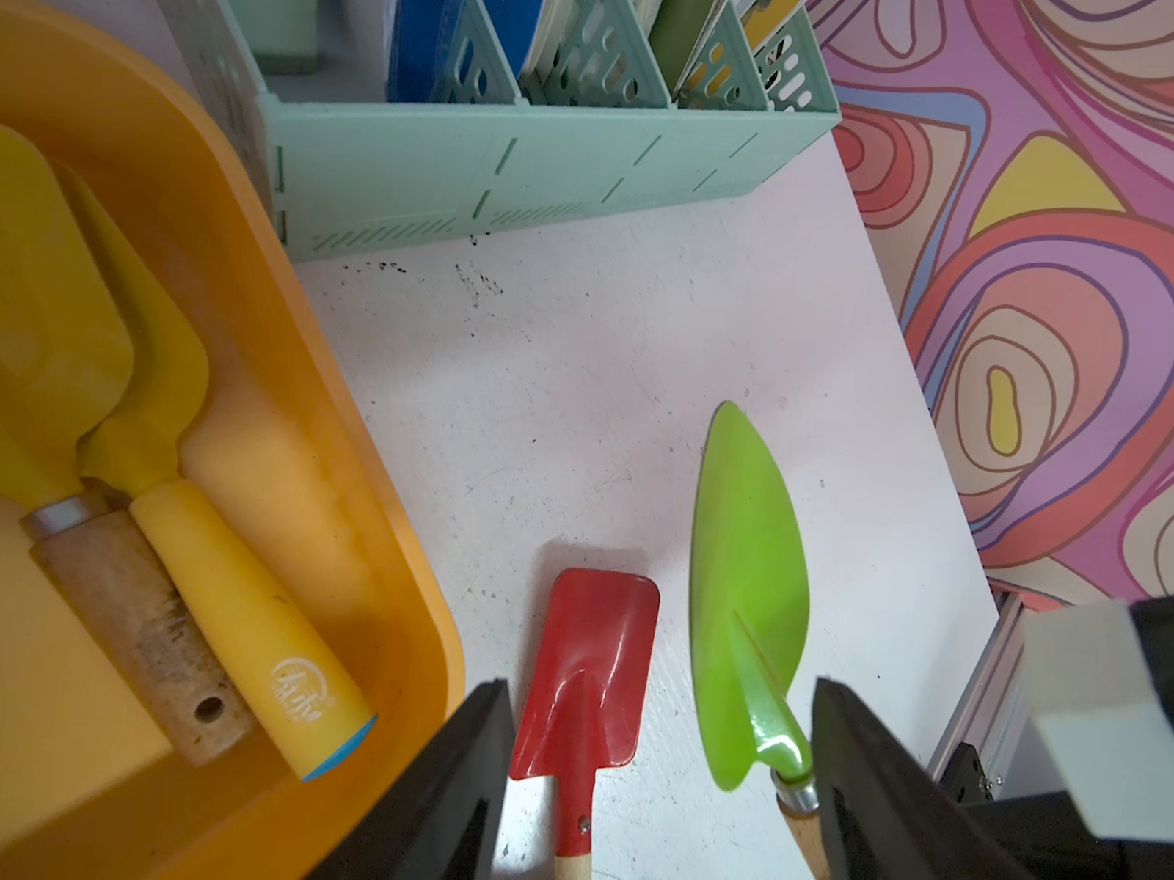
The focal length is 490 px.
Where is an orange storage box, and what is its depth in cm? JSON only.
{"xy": [76, 798], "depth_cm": 15.1}
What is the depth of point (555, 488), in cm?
26.4
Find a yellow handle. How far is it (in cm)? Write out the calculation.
Location: (296, 686)
Edges: (160, 486), (344, 757)
Size in the image = √((344 - 160)² + (757 - 486)²) = 328 px
Physical size ≈ 10.1 cm
Distance from the camera = focal length × physical size / size in the image = 490 × 10.1 / 328 = 15.1 cm
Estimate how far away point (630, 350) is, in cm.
30.7
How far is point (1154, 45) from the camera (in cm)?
37.4
